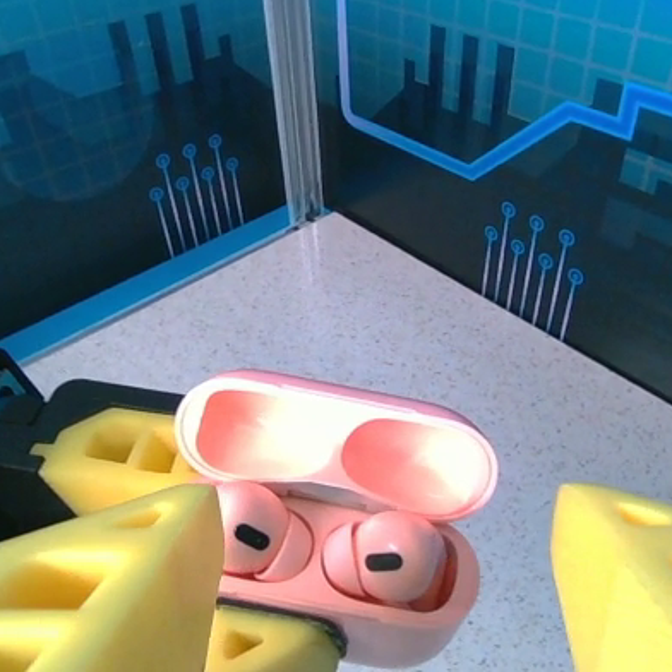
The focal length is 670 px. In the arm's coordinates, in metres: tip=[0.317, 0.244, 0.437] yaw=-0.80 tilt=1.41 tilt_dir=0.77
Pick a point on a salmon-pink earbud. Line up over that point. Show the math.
Salmon-pink earbud: pixel (268, 542)
Going straight down, the gripper lands at: (386, 633)
Gap right in the picture ≈ -0.020 m
Gap up in the picture ≈ 0.010 m
Picture right, in the arm's axes = (cos(yaw), sin(yaw)) = (cos(-0.80), sin(-0.80)) = (0.697, -0.717)
Picture up, in the arm's axes = (-sin(yaw), cos(yaw)) = (0.717, 0.697)
Move = gap right * picture right + gap up * picture up = -0.020 * (0.697, -0.717) + 0.010 * (0.717, 0.697) = (-0.007, 0.021) m
New position = tip + move = (0.317, 0.244) + (-0.007, 0.021) = (0.310, 0.265) m
Length of the move = sqrt((-0.007)^2 + 0.021^2) = 0.022 m
Lined up already (within 0.02 m)? 0.022 >= 0.02, so no
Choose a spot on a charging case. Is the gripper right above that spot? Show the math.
Charging case: pixel (345, 456)
Going straight down, the gripper lands at: (386, 633)
Gap right in the picture ≈ -0.007 m
Gap up in the picture ≈ 0.024 m
Picture right, in the arm's axes = (cos(yaw), sin(yaw)) = (cos(-0.80), sin(-0.80)) = (0.697, -0.717)
Picture up, in the arm's axes = (-sin(yaw), cos(yaw)) = (0.717, 0.697)
Move = gap right * picture right + gap up * picture up = -0.007 * (0.697, -0.717) + 0.024 * (0.717, 0.697) = (0.012, 0.022) m
New position = tip + move = (0.317, 0.244) + (0.012, 0.022) = (0.329, 0.266) m
Length of the move = sqrt(0.012^2 + 0.022^2) = 0.025 m
Lined up (within 0.02 m)? 0.025 >= 0.02, so no
